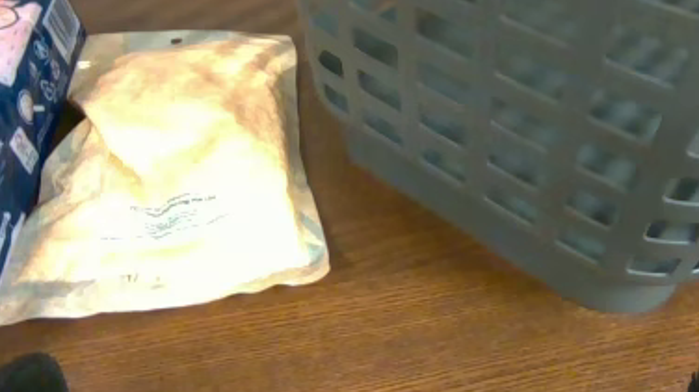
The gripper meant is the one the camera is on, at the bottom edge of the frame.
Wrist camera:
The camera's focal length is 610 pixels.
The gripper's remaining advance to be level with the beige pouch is 178 millimetres.
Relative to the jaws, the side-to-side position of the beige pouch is 109 millimetres to the left.
